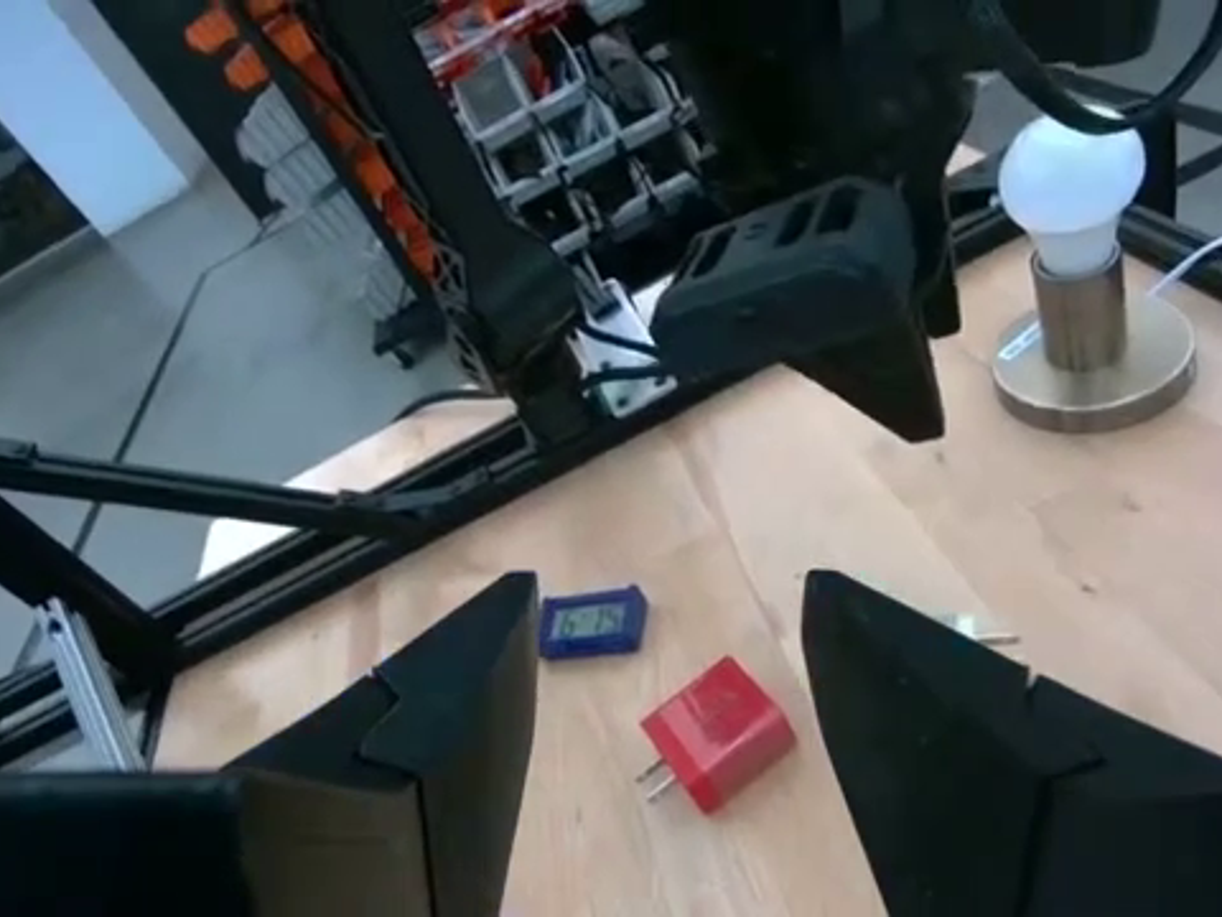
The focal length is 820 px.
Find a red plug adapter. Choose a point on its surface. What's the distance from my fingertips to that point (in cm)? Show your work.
Where the fingertips would meet: pixel (669, 601), depth: about 10.9 cm
Red plug adapter: pixel (719, 729), depth: about 37.0 cm
Forward = object depth - fingertip depth = 37.0 - 10.9 = 26.1 cm
Right of the fingertips: about 4.8 cm
Down from the fingertips: about 10.3 cm
Distance = sqrt(forward^2 + right^2 + down^2) = sqrt(26.1^2 + 4.8^2 + 10.3^2) = 28.5 cm
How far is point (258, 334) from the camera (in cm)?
351.4
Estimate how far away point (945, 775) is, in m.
0.07
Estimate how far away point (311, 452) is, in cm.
253.1
